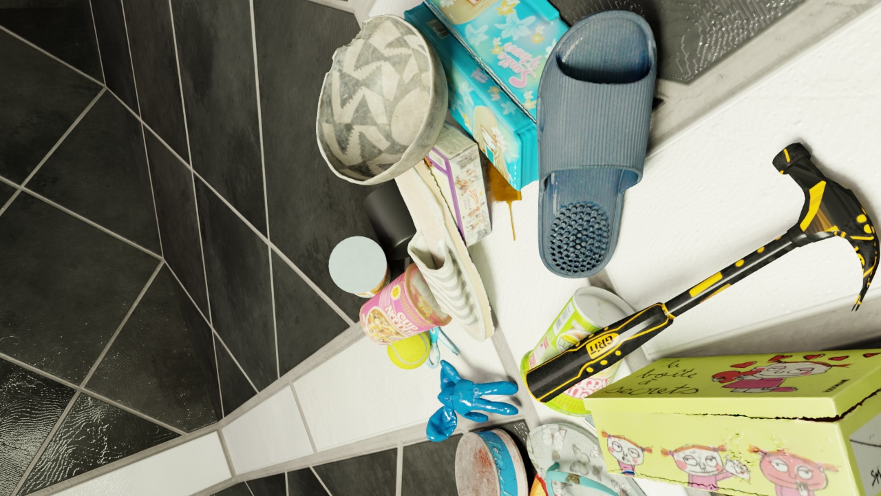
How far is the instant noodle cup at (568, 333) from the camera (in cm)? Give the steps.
Endpoints: (621, 298), (544, 404)
Real size ≈ 13.5 cm
Size in pixels = √((621 - 544)² + (404 - 298)²) = 131 px
Focal length ≈ 630 px
Depth = focal length × real size / size in pixels = 630 × 13.5 / 131 = 64.9 cm
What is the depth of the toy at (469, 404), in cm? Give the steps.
Endpoints: (434, 413), (518, 413)
Real size ≈ 11.6 cm
Size in pixels = 518 - 434 = 84 px
Depth = focal length × real size / size in pixels = 630 × 11.6 / 84 = 87.0 cm
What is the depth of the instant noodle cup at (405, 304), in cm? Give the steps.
Endpoints: (366, 335), (431, 292)
Real size ≈ 11.0 cm
Size in pixels = √((431 - 366)² + (335 - 292)²) = 78 px
Depth = focal length × real size / size in pixels = 630 × 11.0 / 78 = 88.8 cm
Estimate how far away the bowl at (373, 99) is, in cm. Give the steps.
Endpoints: (381, 14), (381, 183)
Real size ≈ 18.4 cm
Size in pixels = 183 - 14 = 169 px
Depth = focal length × real size / size in pixels = 630 × 18.4 / 169 = 68.6 cm
